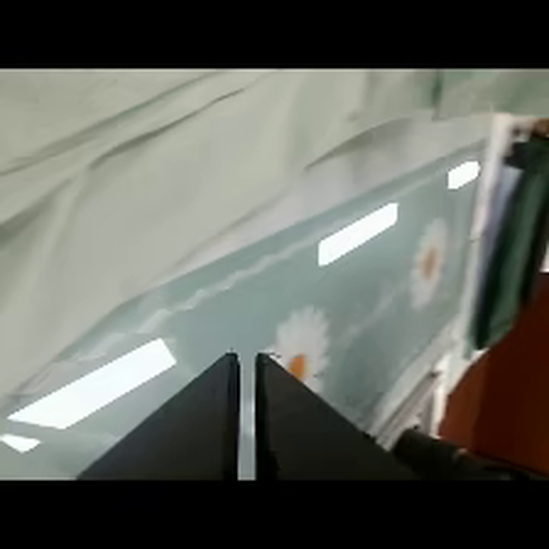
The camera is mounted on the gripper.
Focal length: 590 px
Q: Which of pixel (202, 302) or pixel (324, 297) is the shorter distance from the camera? Use a full sentence.
A: Between pixel (202, 302) and pixel (324, 297), the lens is nearest to pixel (202, 302).
Q: Compared with pixel (393, 273), is pixel (270, 214) farther from the camera? (yes/no)
A: no
Q: What distance separates pixel (18, 444) from the camera? Use a full sentence.
A: The distance from the camera to pixel (18, 444) is 265 millimetres.
